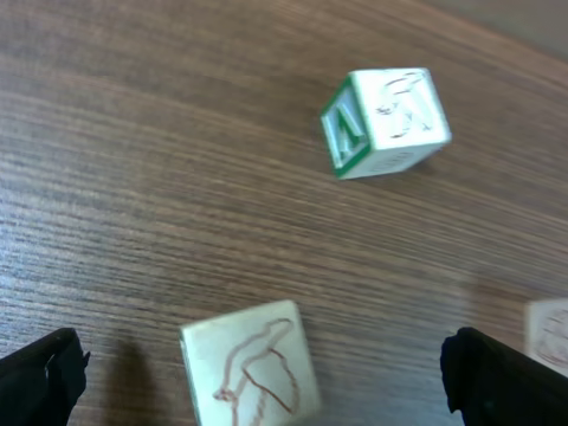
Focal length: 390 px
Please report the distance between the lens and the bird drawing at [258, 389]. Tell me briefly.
The camera is 0.094 m from the bird drawing at [258, 389].

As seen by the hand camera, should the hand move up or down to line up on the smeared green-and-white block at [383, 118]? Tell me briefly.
In the picture, up.

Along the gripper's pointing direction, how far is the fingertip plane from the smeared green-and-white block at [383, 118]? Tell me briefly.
0.059 m from the fingertips.

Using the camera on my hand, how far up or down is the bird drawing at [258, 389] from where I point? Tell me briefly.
Roughly 0.008 m down.

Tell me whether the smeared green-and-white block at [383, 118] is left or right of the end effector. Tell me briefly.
Right!

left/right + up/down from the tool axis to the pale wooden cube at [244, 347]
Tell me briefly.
Translate 0.006 m left and 0.001 m up.

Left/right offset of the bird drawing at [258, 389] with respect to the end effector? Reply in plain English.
0.002 m left to line up with the bird drawing at [258, 389].

